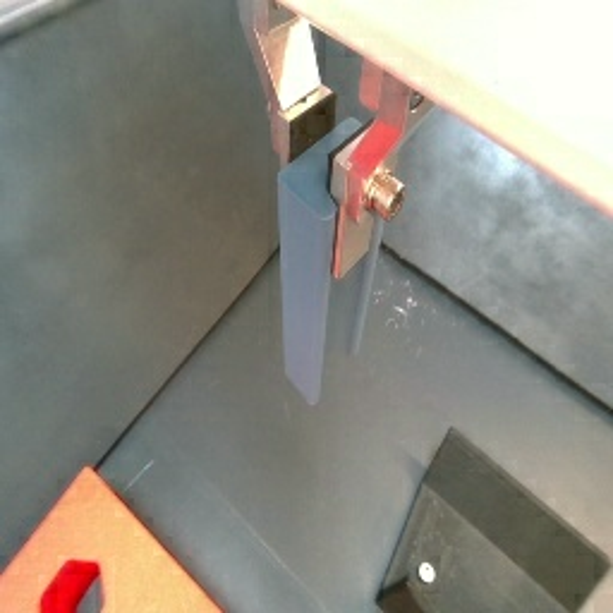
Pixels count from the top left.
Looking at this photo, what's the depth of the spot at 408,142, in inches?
15.3 in

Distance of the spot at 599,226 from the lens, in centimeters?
32.8 cm

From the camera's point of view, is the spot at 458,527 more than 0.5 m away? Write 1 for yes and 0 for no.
0

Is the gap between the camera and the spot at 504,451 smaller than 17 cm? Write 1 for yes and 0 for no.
0

